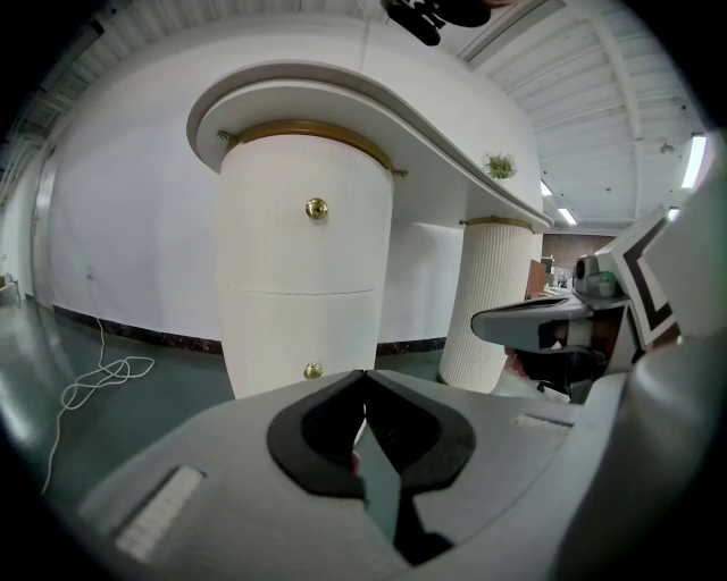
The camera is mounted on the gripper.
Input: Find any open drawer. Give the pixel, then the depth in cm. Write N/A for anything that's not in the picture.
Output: N/A
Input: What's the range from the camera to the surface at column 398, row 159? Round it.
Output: 28 cm
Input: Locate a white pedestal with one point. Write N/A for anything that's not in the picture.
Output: column 303, row 283
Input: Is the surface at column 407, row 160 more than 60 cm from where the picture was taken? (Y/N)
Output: N
